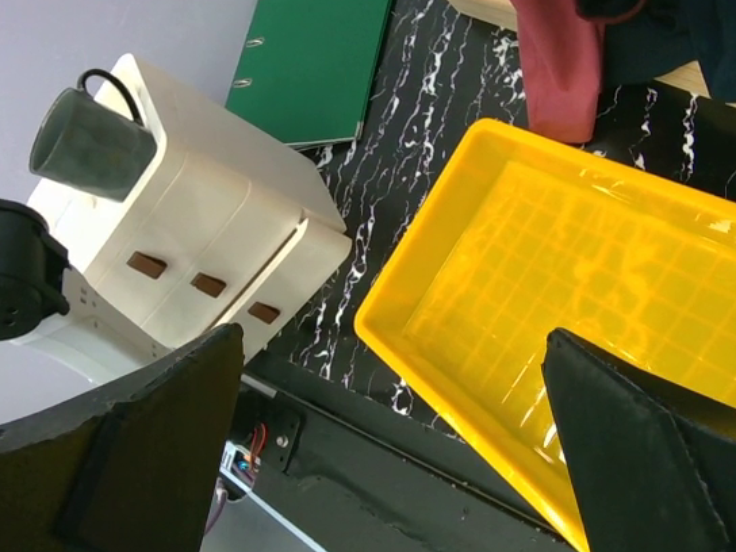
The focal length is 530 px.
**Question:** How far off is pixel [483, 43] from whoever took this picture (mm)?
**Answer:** 622

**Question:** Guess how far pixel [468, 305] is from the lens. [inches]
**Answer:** 20.6

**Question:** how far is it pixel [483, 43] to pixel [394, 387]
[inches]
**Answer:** 16.4

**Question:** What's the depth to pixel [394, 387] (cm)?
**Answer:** 56.0

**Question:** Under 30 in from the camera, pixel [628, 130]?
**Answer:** yes

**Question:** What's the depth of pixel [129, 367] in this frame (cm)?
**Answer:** 50.1

